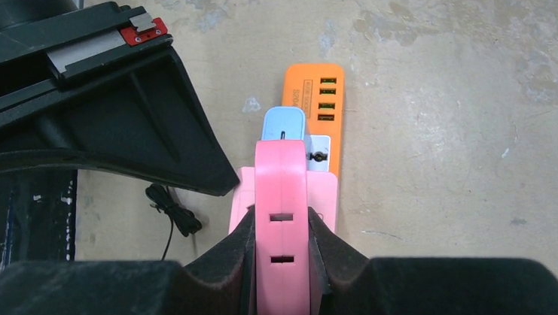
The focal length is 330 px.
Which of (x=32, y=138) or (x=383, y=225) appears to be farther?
(x=383, y=225)

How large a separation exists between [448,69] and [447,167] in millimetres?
87

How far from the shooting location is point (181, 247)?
28.0 cm

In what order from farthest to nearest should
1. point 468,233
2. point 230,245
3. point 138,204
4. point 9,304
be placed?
point 138,204
point 468,233
point 230,245
point 9,304

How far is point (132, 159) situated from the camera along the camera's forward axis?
6.10 inches

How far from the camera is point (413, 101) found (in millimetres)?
274

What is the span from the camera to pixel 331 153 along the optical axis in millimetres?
246

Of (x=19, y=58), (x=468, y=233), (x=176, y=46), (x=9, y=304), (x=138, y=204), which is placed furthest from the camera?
(x=176, y=46)

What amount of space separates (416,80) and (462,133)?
5.9 cm

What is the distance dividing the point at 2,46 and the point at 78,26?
26 millimetres

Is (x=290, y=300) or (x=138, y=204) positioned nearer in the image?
(x=290, y=300)

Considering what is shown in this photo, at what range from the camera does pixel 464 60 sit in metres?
0.275

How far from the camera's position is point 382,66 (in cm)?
28.7

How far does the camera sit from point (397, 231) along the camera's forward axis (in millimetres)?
251

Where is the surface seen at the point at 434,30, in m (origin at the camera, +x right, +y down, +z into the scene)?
(0.140, -0.114, 0.287)

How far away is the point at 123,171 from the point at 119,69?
0.046 metres

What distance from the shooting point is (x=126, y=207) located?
0.983ft

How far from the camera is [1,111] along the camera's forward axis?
12.1cm

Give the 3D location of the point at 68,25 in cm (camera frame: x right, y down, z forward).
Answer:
(-8.2, -5.2, 12.8)

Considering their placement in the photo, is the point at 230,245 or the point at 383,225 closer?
the point at 230,245

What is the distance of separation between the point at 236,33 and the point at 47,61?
221 millimetres

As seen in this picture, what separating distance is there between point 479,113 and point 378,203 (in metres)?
0.111

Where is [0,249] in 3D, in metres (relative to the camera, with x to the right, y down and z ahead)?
(-0.256, 0.085, 0.304)
